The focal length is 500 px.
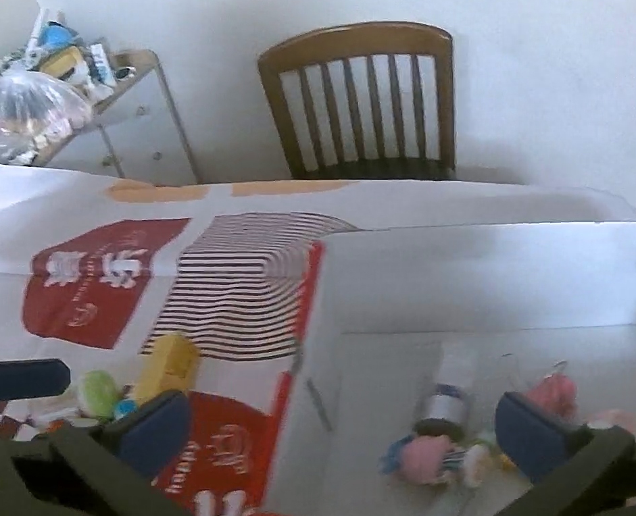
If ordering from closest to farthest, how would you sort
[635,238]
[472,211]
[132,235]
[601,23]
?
[635,238]
[472,211]
[132,235]
[601,23]

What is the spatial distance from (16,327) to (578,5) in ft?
4.005

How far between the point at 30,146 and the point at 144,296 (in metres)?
0.612

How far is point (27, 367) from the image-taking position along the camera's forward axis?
0.688 ft

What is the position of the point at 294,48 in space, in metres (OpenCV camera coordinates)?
(-0.058, -0.485, 1.095)

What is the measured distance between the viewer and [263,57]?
3.618ft

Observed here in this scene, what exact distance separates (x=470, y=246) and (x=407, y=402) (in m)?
0.128

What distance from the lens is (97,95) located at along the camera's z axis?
3.431 feet

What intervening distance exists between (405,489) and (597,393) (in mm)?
167

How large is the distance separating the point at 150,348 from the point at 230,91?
97.8 centimetres

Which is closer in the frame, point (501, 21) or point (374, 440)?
point (374, 440)

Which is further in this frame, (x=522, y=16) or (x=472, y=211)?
(x=522, y=16)

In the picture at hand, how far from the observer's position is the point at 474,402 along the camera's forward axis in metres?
0.347

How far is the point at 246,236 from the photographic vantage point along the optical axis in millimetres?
572

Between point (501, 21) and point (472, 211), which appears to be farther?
point (501, 21)

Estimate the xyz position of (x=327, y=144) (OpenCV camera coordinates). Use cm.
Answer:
(2.3, -29.6, 128.8)

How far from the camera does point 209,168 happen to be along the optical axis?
1.475 m

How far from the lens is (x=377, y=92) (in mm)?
1189

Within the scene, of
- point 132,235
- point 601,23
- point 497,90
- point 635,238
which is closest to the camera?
point 635,238

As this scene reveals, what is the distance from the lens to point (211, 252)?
0.541 m

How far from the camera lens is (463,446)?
315mm

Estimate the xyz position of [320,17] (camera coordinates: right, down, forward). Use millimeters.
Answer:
(-1, -573, 1106)

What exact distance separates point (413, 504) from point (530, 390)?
0.419 ft
